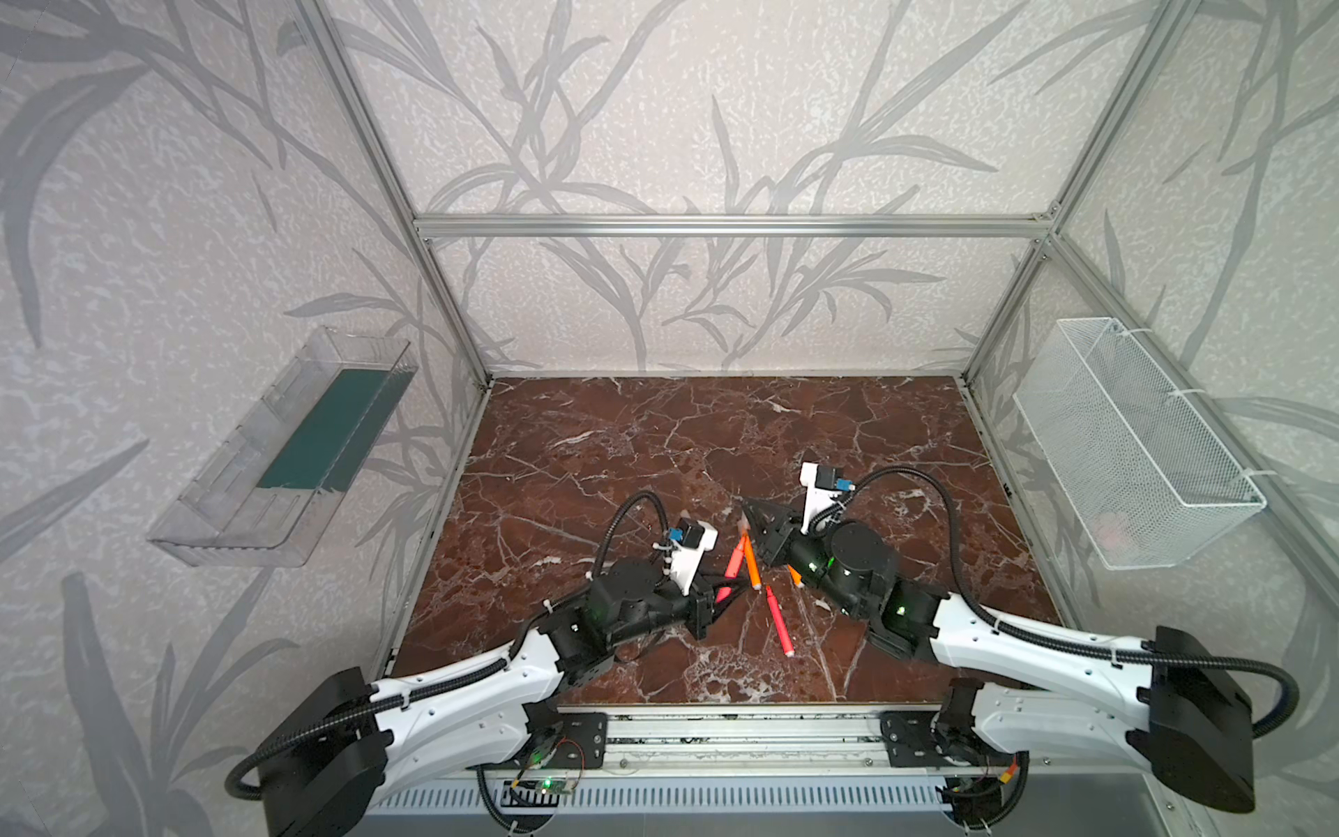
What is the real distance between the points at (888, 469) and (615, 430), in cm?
63.6
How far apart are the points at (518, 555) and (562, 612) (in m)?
0.368
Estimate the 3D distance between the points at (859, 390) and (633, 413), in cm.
53.3
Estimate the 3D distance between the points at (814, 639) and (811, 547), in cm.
29.3
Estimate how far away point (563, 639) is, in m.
0.592
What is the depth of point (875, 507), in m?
1.014
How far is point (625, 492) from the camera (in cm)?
104.1
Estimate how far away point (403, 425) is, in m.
0.973
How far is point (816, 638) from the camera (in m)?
0.852
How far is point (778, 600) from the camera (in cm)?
88.9
